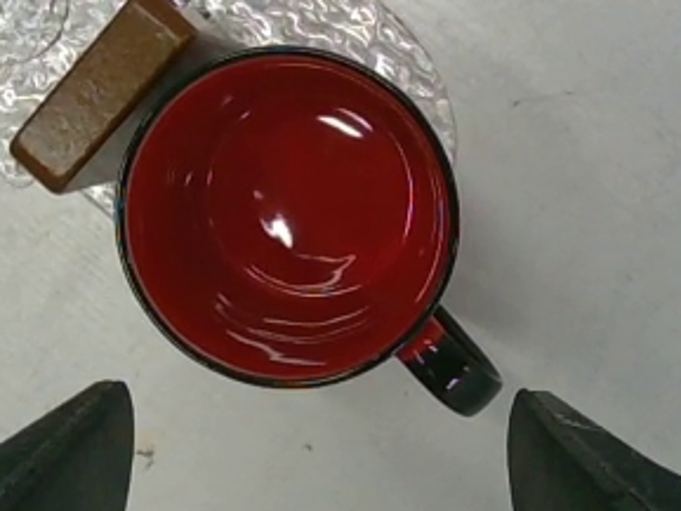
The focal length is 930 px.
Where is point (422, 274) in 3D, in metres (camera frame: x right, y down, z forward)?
(0.022, 0.005, 0.248)

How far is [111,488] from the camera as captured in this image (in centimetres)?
13.6

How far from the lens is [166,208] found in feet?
0.89

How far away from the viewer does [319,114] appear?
0.31 m

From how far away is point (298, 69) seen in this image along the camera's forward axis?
243mm

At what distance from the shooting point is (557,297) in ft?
1.07

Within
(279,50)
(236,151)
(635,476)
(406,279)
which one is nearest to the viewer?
(635,476)

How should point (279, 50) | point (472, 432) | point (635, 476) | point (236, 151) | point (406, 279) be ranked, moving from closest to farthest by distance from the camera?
point (635, 476)
point (279, 50)
point (406, 279)
point (236, 151)
point (472, 432)

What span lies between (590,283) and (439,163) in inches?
4.60

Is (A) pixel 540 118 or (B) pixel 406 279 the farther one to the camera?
(A) pixel 540 118

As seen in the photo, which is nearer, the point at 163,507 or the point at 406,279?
the point at 406,279

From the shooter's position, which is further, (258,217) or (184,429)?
(184,429)

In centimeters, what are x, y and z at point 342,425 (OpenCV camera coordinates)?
(0.1, 6.2, 33.8)

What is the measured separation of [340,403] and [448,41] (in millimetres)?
133

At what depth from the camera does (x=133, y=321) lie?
0.34 meters

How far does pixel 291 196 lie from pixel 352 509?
0.12m

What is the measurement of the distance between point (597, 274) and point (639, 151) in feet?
0.14

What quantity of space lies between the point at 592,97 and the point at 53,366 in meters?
0.21

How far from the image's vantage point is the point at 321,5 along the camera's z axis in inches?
12.45

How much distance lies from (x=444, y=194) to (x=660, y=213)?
0.393 ft

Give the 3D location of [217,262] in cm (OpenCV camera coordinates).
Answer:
(-4.1, 0.3, 31.3)

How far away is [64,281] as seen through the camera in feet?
1.10

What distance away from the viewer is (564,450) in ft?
0.38
